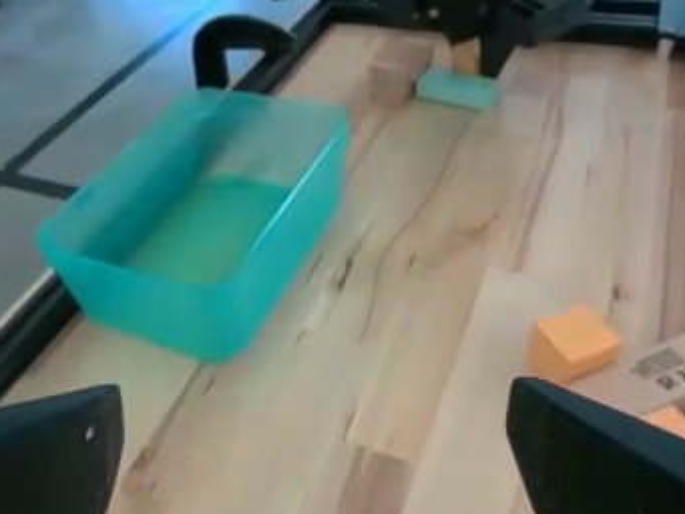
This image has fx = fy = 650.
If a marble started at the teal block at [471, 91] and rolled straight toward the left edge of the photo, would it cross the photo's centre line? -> yes
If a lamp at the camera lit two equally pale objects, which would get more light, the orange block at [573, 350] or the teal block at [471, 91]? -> the orange block
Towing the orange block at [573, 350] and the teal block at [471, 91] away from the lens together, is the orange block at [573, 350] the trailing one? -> yes
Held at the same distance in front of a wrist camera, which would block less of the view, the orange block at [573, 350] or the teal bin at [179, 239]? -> the orange block
